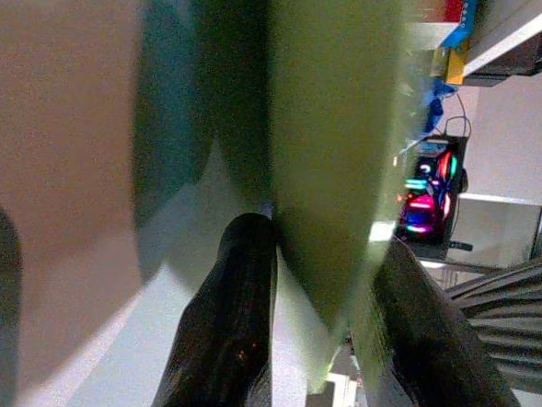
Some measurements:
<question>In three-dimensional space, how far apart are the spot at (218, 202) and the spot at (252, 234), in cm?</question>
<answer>approx 3.6 centimeters</answer>
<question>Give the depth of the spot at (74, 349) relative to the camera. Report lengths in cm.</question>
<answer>Its depth is about 8.4 centimeters.</answer>
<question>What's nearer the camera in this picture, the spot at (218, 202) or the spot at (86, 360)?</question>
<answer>The spot at (86, 360), by the look of it.</answer>
